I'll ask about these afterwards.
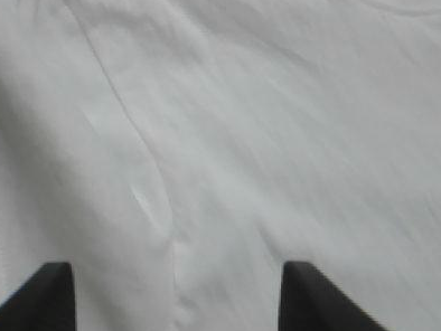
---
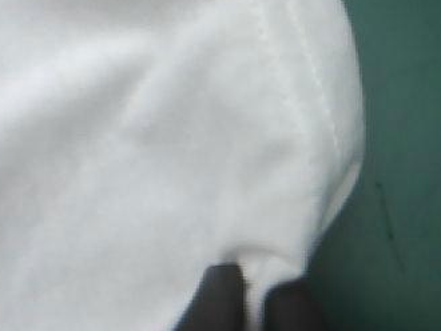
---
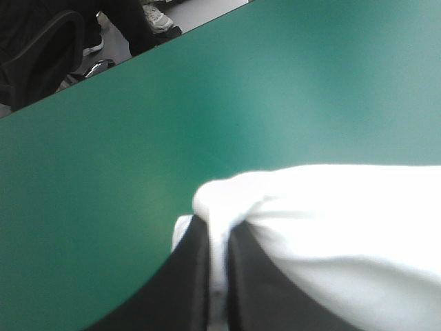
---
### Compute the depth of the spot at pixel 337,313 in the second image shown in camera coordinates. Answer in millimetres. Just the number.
116

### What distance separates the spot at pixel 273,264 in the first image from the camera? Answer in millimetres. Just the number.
236

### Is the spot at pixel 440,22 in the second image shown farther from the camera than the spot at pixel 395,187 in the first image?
No

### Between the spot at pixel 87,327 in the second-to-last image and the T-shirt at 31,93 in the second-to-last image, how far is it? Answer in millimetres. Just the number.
42

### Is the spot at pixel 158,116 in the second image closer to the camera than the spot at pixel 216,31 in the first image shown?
Yes

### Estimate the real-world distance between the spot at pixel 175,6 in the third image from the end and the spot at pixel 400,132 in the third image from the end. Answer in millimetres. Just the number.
120

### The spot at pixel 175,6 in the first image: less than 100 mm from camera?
No

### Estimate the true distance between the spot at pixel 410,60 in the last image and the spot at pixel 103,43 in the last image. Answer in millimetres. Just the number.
1931

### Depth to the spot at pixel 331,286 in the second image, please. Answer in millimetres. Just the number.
116

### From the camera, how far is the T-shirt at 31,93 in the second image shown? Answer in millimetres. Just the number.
117

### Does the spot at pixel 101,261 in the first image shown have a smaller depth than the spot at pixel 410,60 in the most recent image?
Yes

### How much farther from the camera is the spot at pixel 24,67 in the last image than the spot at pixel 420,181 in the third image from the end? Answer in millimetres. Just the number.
1034

